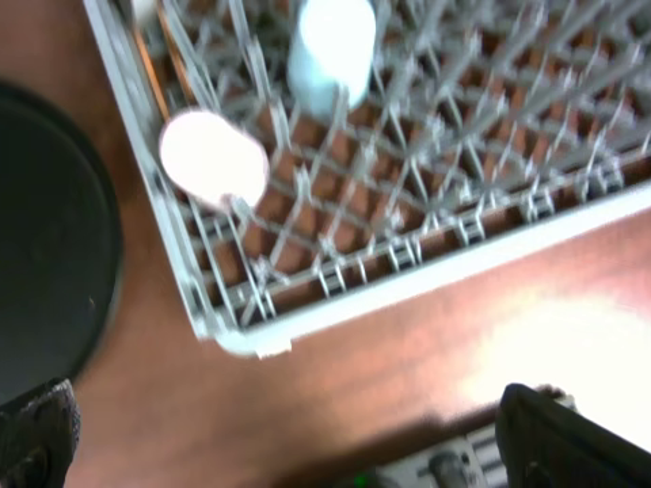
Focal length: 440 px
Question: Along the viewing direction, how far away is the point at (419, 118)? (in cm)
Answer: ~41.8 cm

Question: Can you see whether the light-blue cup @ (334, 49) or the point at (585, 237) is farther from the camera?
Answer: the point at (585, 237)

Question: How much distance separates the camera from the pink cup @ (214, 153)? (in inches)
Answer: ~12.4 in

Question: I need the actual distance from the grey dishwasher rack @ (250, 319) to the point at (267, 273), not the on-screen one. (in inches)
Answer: ~1.8 in

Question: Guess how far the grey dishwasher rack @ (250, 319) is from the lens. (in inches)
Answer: ~15.5 in

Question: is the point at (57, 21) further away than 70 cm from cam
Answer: no

